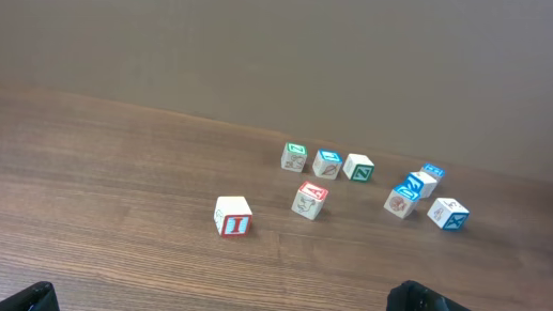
Question: To help a person at the camera spot the red-numbered cube seen at (232, 212), should I tell them it's left or right of the green-faced cube seen at (358, 169)?
Answer: left

Question: Suppose the green-faced cube seen at (358, 169) gets towed away from the red-numbered cube seen at (232, 212). Which side of the green-faced cube seen at (358, 169) is at the front, right or left?
Answer: right

Question: If the red-numbered cube seen at (232, 212) and the green-faced cube seen at (358, 169) swapped places, would the red-numbered cube seen at (232, 212) end up closer to the camera than it is now?
Answer: no

